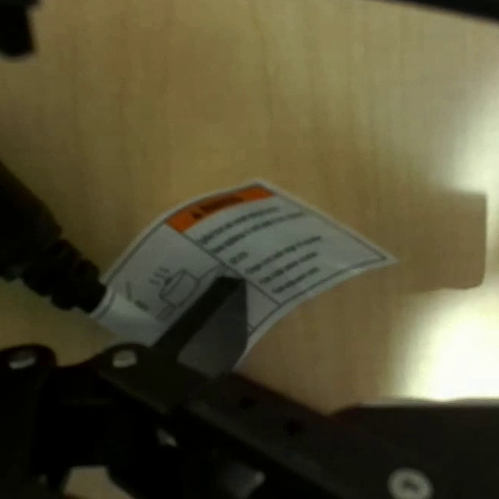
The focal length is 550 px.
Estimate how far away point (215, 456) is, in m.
0.099
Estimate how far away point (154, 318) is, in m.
0.141
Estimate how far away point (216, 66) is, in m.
0.138
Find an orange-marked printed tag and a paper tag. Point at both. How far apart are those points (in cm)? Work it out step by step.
Orange-marked printed tag: pixel (203, 209), depth ~ 14.2 cm
Paper tag: pixel (244, 233), depth ~ 14.5 cm
Difference in the image plane ~ 1.2 cm
Depth difference = 14.5 - 14.2 = 0.3 cm
Total distance = sqrt(difference in the image plane**2 + depth difference**2) = sqrt(1.2**2 + 0.3**2) = 1.2 cm
